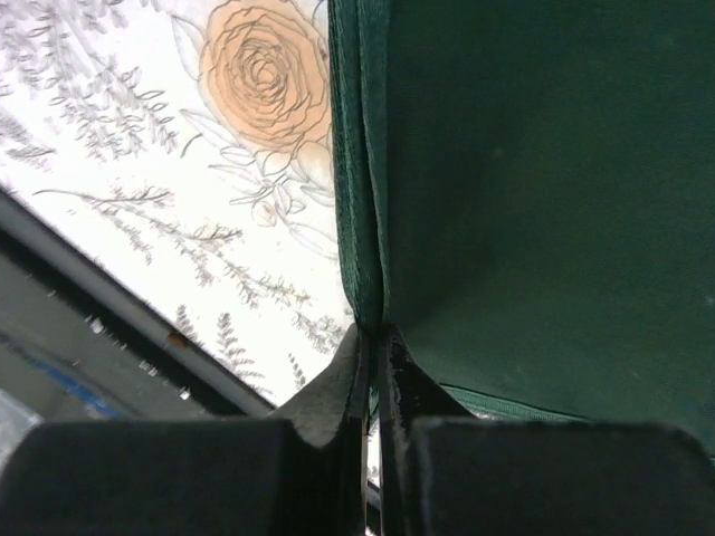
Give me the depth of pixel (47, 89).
Around 15.4 cm.
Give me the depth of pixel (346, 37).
Around 11.2 cm.
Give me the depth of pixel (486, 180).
Around 11.9 cm.
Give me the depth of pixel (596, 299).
Around 12.7 cm.
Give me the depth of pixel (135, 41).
Around 13.4 cm.
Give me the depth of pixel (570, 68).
Around 9.9 cm.
